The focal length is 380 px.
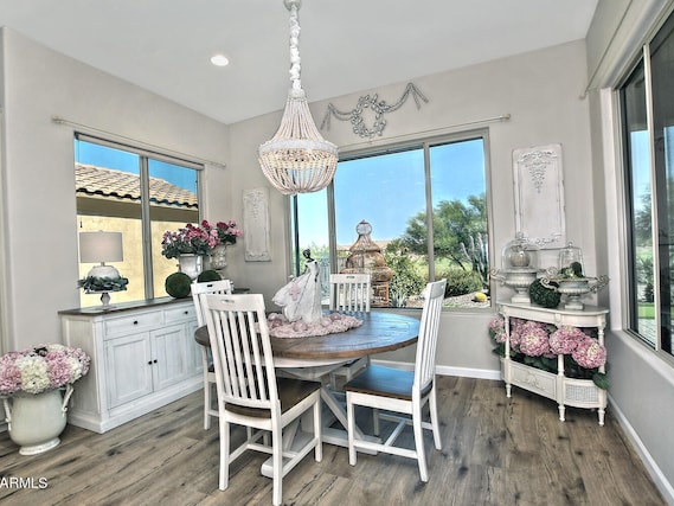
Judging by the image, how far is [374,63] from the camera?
138 inches

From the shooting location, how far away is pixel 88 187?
3.43 m

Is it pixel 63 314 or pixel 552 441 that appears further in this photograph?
pixel 63 314

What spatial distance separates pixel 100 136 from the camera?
3410mm

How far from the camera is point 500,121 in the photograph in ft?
11.4

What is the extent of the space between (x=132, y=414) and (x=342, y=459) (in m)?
1.78

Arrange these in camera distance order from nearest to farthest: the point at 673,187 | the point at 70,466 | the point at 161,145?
the point at 673,187 < the point at 70,466 < the point at 161,145

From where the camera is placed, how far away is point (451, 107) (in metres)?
3.67

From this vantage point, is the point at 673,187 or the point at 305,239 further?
the point at 305,239

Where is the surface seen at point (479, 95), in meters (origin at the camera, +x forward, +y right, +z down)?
(3.57, 1.34, -1.48)

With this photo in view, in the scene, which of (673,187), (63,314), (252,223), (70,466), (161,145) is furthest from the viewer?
(252,223)

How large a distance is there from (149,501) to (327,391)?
1.11 m

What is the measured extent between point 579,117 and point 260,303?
10.2 ft

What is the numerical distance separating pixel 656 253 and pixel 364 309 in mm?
2094

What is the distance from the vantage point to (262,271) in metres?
4.72

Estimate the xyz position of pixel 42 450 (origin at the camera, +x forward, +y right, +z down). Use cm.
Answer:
(250, -194, 130)

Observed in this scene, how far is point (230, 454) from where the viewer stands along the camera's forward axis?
2.28 metres

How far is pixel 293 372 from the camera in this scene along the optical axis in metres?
2.30

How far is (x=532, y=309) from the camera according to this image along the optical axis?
115 inches

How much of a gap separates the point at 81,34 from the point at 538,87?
3.76 metres

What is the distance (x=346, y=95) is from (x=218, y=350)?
10.5ft

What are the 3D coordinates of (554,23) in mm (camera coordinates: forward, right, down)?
(2955, 1703, -1796)

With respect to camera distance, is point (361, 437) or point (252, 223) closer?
point (361, 437)
